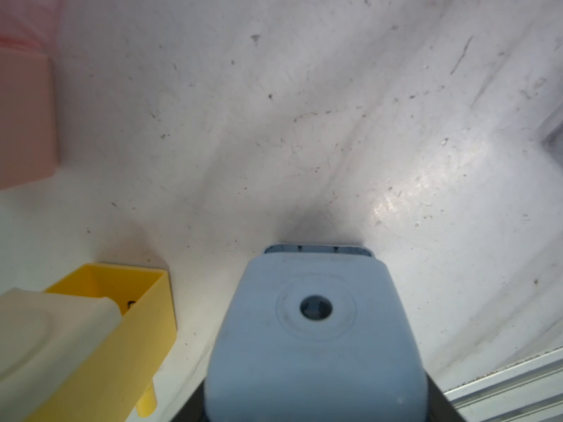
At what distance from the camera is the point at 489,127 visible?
91 mm

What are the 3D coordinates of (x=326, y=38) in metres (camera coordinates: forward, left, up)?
(0.090, -0.018, 0.062)

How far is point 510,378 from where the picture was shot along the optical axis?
5.36 inches

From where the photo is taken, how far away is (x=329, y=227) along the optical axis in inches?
4.60

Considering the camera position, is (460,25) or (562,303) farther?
(562,303)

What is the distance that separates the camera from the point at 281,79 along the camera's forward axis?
9.7 cm

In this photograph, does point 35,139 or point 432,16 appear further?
point 35,139

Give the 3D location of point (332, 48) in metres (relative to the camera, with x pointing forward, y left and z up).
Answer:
(0.091, -0.020, 0.059)

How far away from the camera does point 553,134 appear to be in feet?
0.291

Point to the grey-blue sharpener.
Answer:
(315, 329)

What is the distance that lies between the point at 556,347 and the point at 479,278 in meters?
0.072

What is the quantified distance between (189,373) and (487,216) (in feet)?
0.653

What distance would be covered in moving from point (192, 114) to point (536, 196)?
15.9 centimetres

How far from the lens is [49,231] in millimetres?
139

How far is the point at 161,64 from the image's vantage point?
0.336 ft

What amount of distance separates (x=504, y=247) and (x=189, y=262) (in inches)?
6.44

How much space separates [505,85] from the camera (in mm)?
86

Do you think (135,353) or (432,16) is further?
(135,353)
